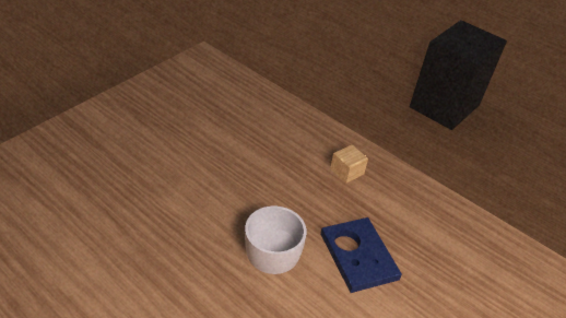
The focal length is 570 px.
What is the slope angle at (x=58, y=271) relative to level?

0°

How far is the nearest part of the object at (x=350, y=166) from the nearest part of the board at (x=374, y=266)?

61 millimeters

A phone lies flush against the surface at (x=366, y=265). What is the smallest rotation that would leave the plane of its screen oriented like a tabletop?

1°

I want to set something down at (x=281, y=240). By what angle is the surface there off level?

0°

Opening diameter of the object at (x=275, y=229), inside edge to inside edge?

55 millimeters

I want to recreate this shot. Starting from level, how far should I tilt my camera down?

44°

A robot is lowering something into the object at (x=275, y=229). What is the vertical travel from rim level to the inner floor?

31 millimeters

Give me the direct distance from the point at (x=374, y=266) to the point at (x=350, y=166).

126 millimeters

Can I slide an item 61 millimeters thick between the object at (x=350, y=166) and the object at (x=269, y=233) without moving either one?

Yes

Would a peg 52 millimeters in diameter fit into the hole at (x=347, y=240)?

No

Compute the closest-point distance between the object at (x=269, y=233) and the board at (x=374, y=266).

28 millimeters

